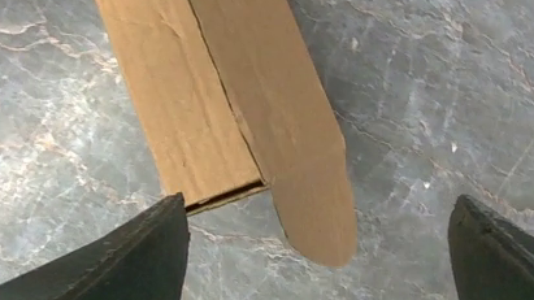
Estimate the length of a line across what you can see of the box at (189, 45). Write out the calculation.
True size: about 5.8 cm
Edge pixels: (122, 71), (289, 9)
Size in the image = sqrt((289 - 122)^2 + (71 - 9)^2) = 178 px
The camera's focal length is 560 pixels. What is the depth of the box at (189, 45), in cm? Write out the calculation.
Distance = focal length * true size / size in the image = 560 * 5.8 / 178 = 18.2 cm
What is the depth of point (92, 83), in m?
0.27
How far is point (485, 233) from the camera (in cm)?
11.6
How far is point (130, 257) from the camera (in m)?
0.10
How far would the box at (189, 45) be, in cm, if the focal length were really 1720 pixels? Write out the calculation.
Distance = focal length * true size / size in the image = 1720 * 5.8 / 178 = 56.0 cm
